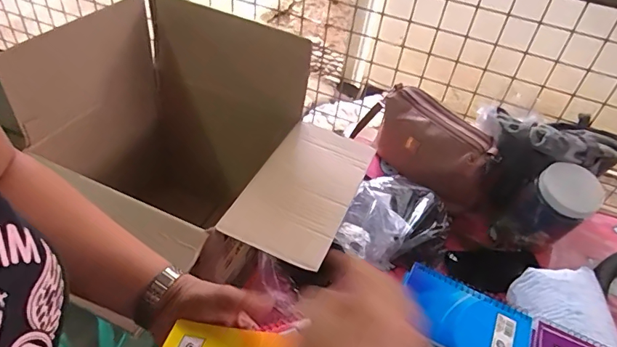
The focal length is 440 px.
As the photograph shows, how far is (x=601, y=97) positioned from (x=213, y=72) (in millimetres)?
700

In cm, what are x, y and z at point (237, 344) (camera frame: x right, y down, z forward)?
(-6.2, 15.0, 38.8)

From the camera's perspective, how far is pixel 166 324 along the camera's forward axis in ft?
1.373

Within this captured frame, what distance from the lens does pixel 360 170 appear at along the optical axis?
673 millimetres

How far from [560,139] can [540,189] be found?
0.286 feet

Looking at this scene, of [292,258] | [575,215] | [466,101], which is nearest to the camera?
[292,258]

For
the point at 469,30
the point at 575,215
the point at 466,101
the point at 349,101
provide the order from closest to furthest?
the point at 575,215, the point at 469,30, the point at 466,101, the point at 349,101

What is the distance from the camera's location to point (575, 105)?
824 millimetres

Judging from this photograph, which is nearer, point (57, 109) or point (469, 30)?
point (57, 109)

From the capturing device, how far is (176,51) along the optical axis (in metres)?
0.763

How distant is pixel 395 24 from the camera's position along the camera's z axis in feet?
2.810

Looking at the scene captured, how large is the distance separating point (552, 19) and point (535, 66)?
8.7 centimetres

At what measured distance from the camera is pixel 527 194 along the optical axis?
0.781 meters

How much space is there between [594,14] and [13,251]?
2.808ft

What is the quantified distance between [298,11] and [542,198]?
586 millimetres

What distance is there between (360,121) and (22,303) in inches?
33.07

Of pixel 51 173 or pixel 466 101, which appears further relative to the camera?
pixel 466 101

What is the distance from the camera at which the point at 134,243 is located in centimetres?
44.1

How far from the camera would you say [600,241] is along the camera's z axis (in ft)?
2.737

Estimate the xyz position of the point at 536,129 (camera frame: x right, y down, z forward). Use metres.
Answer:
(0.384, -0.074, 0.741)

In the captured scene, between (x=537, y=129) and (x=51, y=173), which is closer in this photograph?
(x=51, y=173)

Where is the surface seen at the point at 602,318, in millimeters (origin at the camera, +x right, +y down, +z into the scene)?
(388, 192, 582)

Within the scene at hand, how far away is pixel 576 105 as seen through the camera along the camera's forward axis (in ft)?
2.700
